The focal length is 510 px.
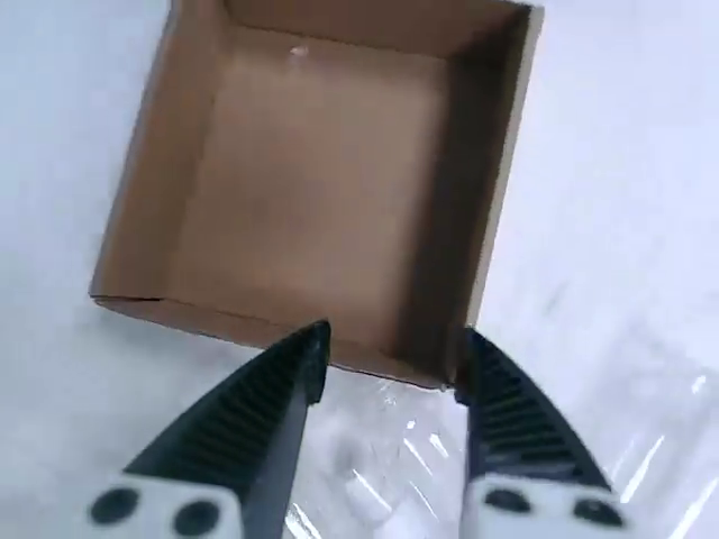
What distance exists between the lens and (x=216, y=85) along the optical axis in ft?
0.876

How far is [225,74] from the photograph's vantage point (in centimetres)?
27.1

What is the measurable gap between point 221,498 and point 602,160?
227 mm

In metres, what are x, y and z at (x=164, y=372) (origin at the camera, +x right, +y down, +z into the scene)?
(-0.106, 0.053, 0.261)

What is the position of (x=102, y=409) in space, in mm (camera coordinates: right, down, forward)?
(-138, 72, 263)

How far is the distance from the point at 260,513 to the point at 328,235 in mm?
184

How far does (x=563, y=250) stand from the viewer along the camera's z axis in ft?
0.781

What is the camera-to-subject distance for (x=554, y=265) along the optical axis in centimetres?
23.8

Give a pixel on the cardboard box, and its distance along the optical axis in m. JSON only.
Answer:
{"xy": [325, 190], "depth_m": 0.260}

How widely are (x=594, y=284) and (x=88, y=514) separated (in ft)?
0.717

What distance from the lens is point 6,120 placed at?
281 mm

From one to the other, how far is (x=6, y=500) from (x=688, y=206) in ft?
1.219

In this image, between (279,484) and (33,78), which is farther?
(33,78)

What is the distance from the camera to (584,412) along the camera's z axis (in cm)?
22.9

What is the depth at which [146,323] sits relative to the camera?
26.4 cm

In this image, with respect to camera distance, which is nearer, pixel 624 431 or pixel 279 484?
pixel 279 484

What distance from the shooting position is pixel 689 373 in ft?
0.745
